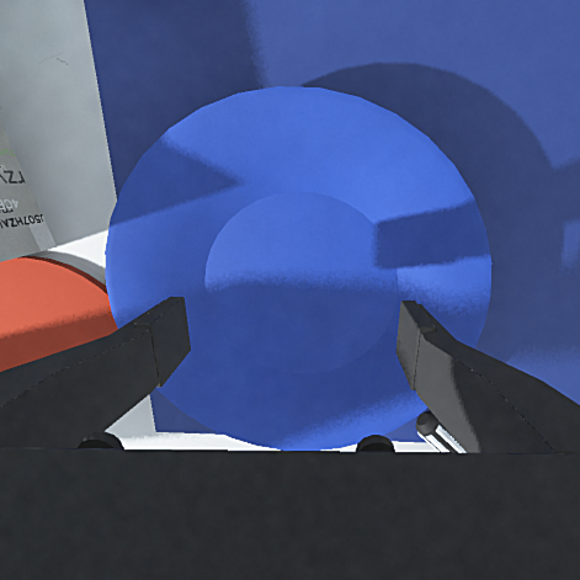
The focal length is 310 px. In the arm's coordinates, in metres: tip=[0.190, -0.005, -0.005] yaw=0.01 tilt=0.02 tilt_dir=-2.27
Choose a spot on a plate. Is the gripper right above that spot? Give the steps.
Plate: at (297, 261)
Going straight down, the gripper lands at: (302, 287)
Offset right in the picture ≈ -0.003 m
Offset up in the picture ≈ 0.012 m
Picture right, in the arm's axes = (cos(yaw), sin(yaw)) = (cos(0.01), sin(0.01)) = (1.000, 0.010)
Picture up, in the arm's axes = (-sin(yaw), cos(yaw)) = (-0.010, 1.000)
Move = offset right × picture right + offset up × picture up = -0.003 × (1.000, 0.010) + 0.012 × (-0.010, 1.000) = (-0.003, 0.012) m
New position = tip + move = (0.190, -0.005) + (-0.003, 0.012) = (0.187, 0.007) m
Length of the move = √((-0.003)² + 0.012²) = 0.012 m
Lined up (within 0.02 m)? 0.012 < 0.02, so yes
